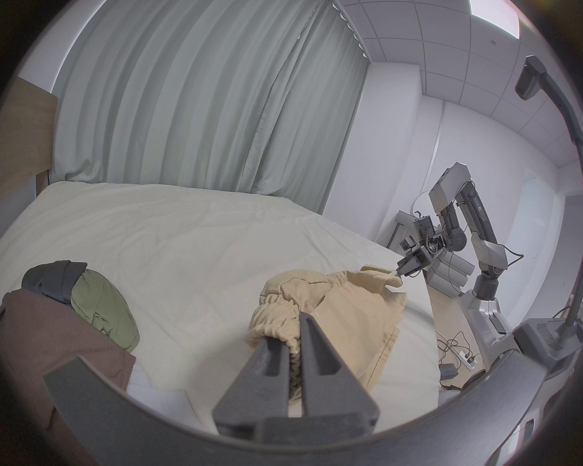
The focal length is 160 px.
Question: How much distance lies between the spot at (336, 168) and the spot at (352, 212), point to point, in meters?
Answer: Roughly 0.657 meters in a straight line.

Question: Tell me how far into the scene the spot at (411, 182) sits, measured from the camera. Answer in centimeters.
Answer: 201.5 centimeters.

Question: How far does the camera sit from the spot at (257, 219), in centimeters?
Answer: The camera is 74.5 centimeters from the spot at (257, 219).

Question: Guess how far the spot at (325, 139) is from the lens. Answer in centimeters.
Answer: Depth: 168.4 centimeters.

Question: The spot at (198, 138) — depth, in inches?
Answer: Roughly 34.0 inches from the viewpoint.

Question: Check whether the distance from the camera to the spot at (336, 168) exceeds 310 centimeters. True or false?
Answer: false

